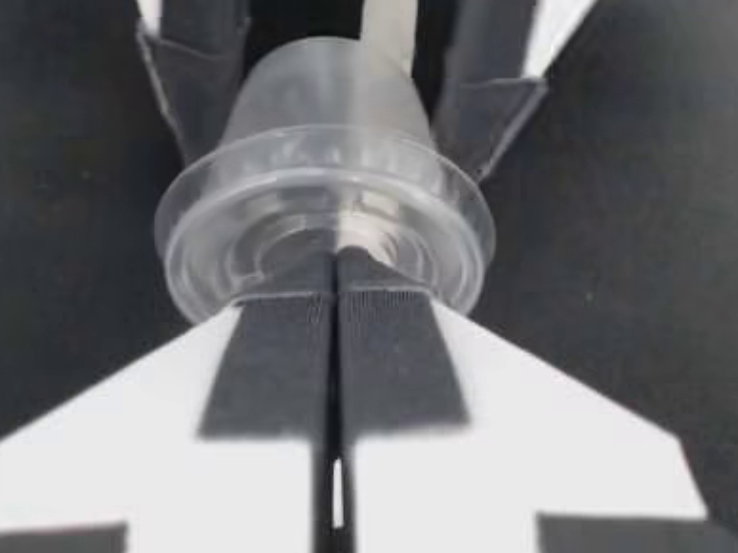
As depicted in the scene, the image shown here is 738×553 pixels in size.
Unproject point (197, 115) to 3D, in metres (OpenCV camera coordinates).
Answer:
(-0.022, -0.021, 0.154)

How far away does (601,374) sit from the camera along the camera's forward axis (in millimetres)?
184

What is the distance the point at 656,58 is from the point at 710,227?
30 mm

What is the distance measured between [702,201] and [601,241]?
1.8 centimetres

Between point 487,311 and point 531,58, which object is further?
point 487,311

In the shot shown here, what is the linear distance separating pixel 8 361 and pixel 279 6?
7.0cm

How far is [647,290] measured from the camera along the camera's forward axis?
18.9cm

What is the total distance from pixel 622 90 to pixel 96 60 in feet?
0.278

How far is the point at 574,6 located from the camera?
0.437 feet

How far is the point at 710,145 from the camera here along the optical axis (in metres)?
0.197

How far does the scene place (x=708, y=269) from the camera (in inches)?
7.52

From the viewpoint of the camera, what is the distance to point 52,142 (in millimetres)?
185

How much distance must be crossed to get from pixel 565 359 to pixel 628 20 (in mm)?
60

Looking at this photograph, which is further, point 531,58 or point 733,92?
point 733,92

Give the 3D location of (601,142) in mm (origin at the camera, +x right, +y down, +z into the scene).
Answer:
(37, -22, 195)

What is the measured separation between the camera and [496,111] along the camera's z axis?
14.6cm

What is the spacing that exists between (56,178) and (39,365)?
1.13 inches

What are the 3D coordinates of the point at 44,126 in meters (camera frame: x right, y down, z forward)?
(-0.050, -0.023, 0.185)

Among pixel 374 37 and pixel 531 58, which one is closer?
pixel 531 58

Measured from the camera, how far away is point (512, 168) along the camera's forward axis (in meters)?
0.192

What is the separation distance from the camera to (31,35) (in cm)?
18.9
